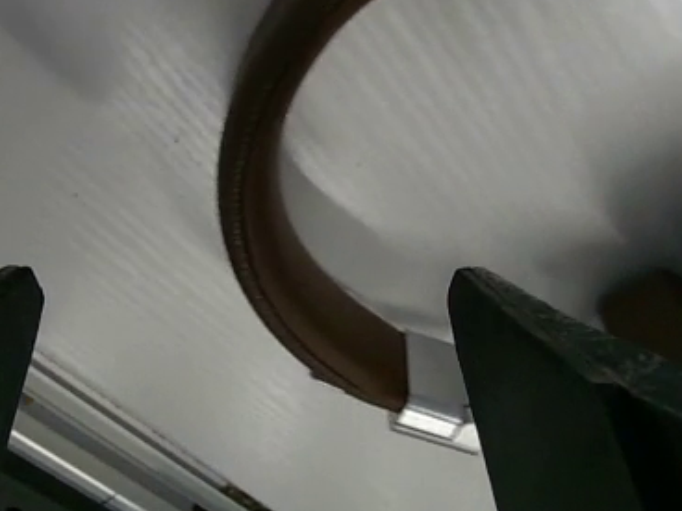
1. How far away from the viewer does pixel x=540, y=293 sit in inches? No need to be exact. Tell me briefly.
Pixel x=540, y=293 appears at a camera distance of 9 in.
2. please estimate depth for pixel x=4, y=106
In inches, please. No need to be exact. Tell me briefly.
In this image, the depth of pixel x=4, y=106 is roughly 7 in.
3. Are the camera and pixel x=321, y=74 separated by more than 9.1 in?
No
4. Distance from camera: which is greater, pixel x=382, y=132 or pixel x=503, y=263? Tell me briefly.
Of pixel x=382, y=132 and pixel x=503, y=263, the more distant from the viewpoint is pixel x=503, y=263.
